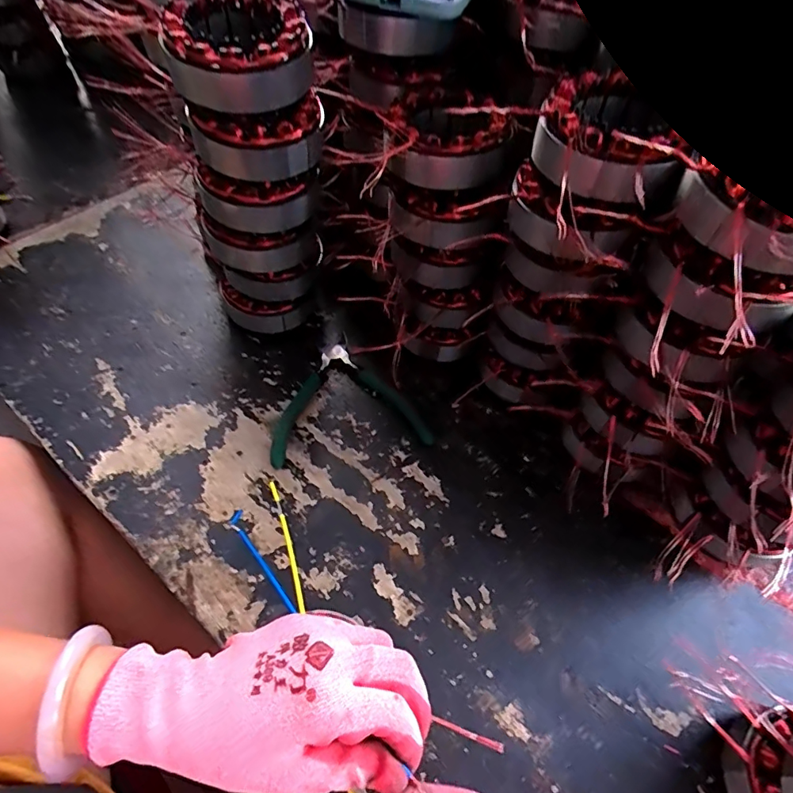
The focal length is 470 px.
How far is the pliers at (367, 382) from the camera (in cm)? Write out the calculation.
Edges: (271, 438), (433, 438)
Real span parallel to the image plane ≈ 14.7 cm
Span in pixels = 433 − 271 = 162 px
Depth = focal length × real span ÷ span in pixels = 470 × 14.7 ÷ 162 = 42.6 cm
